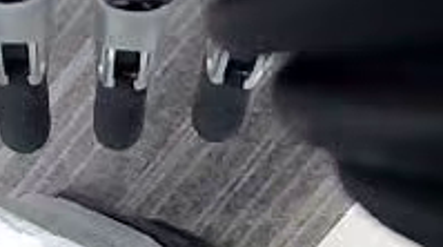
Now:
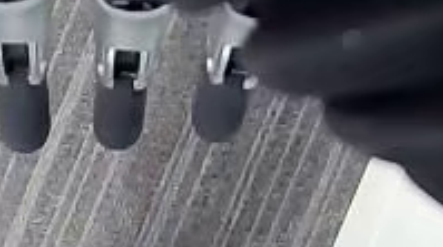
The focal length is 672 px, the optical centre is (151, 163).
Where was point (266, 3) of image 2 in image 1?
on the gripper
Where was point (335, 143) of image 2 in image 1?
hidden
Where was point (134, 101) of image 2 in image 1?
on the gripper
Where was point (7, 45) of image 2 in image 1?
on the gripper
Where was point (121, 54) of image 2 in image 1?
on the gripper
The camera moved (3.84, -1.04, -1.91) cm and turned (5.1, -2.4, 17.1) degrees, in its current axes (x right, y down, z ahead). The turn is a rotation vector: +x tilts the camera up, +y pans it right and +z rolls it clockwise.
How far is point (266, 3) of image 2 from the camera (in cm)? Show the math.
In image 1: it moves with the camera, so can't triangulate
Depth by eye ≈ 7.6 cm
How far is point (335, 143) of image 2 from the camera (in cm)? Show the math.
In image 1: hidden, so can't triangulate
Depth by eye ≈ 56.9 cm
